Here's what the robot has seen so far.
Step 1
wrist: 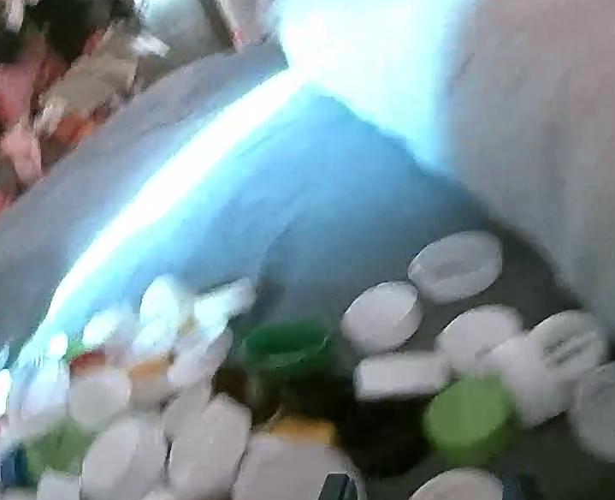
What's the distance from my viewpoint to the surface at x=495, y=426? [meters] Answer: Approximately 0.159 m.
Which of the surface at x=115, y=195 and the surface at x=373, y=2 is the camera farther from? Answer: The surface at x=115, y=195, by depth.
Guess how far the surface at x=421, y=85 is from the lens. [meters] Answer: About 0.311 m from the camera.
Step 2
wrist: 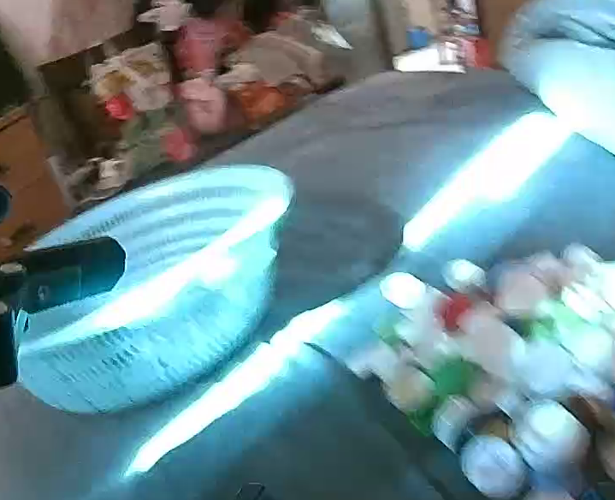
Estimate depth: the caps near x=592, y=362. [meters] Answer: Roughly 0.281 m from the viewpoint.
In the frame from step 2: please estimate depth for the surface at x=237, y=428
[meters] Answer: Its depth is about 0.360 m.
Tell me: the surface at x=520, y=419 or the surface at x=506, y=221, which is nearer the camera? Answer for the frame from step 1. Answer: The surface at x=520, y=419 is in front.
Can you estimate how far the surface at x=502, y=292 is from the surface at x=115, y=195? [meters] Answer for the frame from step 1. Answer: That's roughly 0.522 m.
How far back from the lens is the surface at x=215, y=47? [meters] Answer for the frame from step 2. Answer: Maybe 1.908 m.
